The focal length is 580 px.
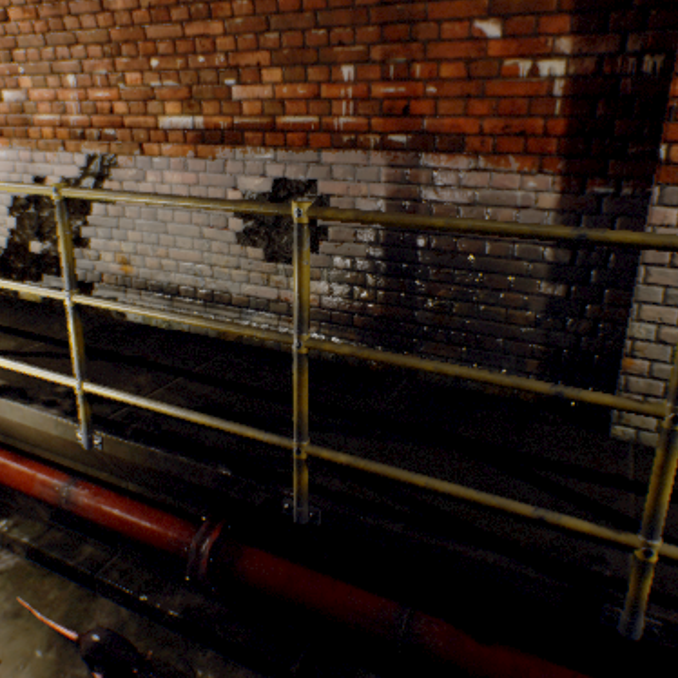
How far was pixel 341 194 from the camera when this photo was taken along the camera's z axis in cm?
345

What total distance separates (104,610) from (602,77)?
3704 mm

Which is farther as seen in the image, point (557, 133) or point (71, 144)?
point (71, 144)

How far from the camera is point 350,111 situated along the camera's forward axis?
3260 millimetres

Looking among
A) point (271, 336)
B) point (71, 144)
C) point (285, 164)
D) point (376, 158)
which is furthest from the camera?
point (71, 144)

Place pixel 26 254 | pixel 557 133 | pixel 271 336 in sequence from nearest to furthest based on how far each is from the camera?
pixel 271 336
pixel 557 133
pixel 26 254

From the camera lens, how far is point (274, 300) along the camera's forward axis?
12.9 feet

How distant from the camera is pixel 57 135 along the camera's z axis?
14.1 feet

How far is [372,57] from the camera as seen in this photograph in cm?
309

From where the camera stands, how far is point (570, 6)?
2.62 m

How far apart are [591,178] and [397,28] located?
1268 millimetres

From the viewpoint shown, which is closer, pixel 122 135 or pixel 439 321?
pixel 439 321

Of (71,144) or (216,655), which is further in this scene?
(71,144)

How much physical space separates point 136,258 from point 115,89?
3.99 feet

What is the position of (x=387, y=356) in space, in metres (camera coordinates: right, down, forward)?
(0.17, 0.05, 2.09)

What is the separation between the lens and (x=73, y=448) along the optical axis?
3.24m

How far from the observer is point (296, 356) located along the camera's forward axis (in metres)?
2.25

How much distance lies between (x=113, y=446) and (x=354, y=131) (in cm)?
217

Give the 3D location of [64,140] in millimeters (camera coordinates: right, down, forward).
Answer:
(-2109, -1534, 4276)

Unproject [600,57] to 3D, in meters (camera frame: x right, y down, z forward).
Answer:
(1.22, -1.32, 2.66)

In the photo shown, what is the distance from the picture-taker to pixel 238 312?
4109 millimetres

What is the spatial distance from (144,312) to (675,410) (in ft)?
6.65

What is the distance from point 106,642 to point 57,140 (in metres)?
3.50
